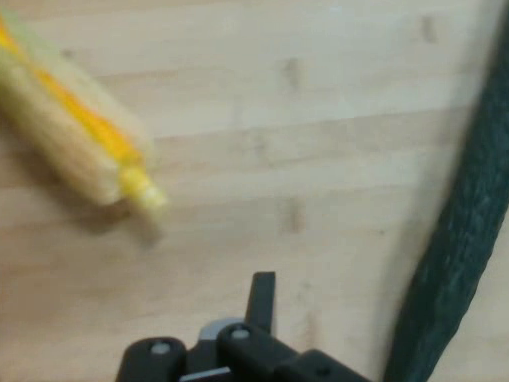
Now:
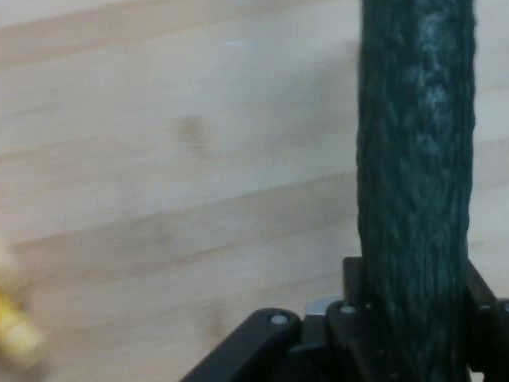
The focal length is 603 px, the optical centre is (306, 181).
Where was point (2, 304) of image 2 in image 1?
[140, 172]
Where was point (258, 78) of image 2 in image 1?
[346, 35]
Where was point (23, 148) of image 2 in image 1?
[160, 67]
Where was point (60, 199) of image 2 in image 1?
[184, 108]
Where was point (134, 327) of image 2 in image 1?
[232, 210]
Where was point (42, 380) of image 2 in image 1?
[158, 239]
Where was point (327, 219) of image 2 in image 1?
[390, 148]
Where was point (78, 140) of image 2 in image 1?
[202, 66]
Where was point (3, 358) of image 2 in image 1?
[129, 219]
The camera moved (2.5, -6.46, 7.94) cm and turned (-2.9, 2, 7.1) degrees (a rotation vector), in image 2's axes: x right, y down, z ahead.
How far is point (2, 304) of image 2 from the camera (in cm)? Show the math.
In image 1: (140, 172)
Lens distortion: small
With the camera's turn undone = (140, 172) rotated by (2.9, -2, -7.1) degrees = (115, 163)
Disparity in y = 163 − 304 = -141 px
Pixels from centre = 163 − 181 = -18 px
Depth = (focal length × move down − pixels from centre × move ahead) ÷ disparity = (603 × (-6.46) − (-18) × 7.94) ÷ (-141) = (-3895.38 − (-142.92)) ÷ (-141) = -3752.46 ÷ (-141) = 26.6 cm
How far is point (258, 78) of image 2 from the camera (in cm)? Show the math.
In image 1: (346, 35)
Lens distortion: small
With the camera's turn undone = (346, 35) rotated by (2.9, -2, -7.1) degrees = (305, 0)
Disparity in y = 0 − 78 = -78 px
Pixels from centre = 0 − 181 = -181 px
Depth = (focal length × move down − pixels from centre × move ahead) ÷ disparity = (603 × (-6.46) − (-181) × 7.94) ÷ (-78) = (-3895.38 − (-1437.14)) ÷ (-78) = -2458.24 ÷ (-78) = 31.5 cm
